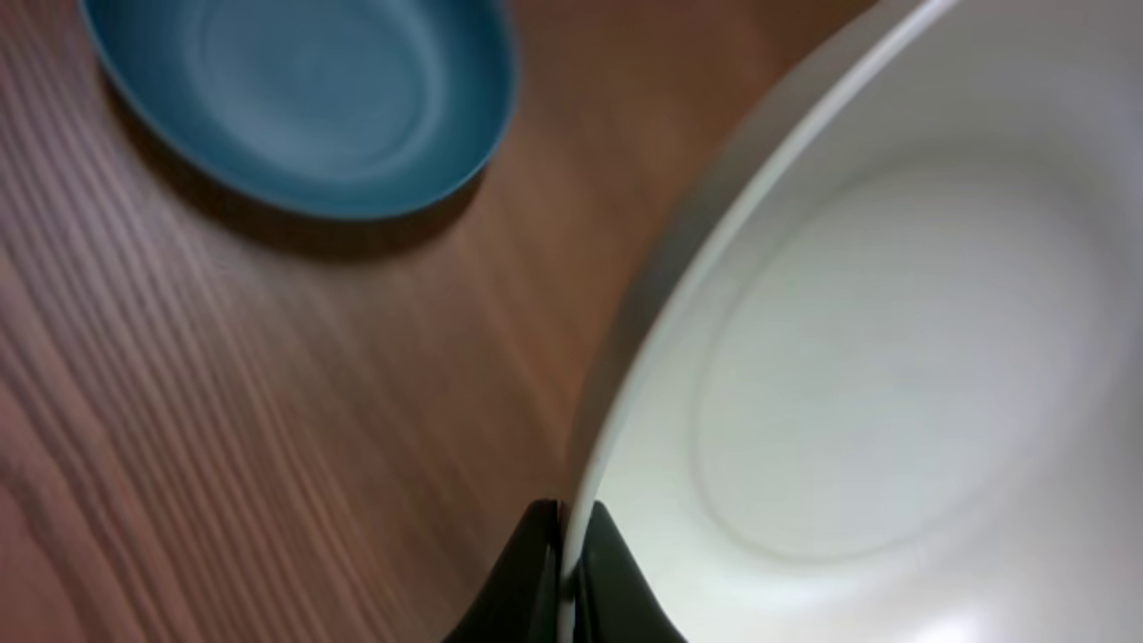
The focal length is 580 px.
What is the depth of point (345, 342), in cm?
32.0
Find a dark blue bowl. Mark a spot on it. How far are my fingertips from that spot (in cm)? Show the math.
Where the fingertips would meet: pixel (566, 528), depth ≈ 9.5 cm
Dark blue bowl: pixel (331, 100), depth ≈ 33.0 cm
Ahead = object depth - fingertip depth = 33.0 - 9.5 = 23.5 cm
Right of the fingertips ≈ -13.7 cm
Down from the fingertips ≈ -16.1 cm
Distance = sqrt(ahead^2 + right^2 + down^2) = sqrt(23.5^2 + (-13.7)^2 + (-16.1)^2) = 31.6 cm
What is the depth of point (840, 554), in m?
0.157
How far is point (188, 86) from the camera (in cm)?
29.2
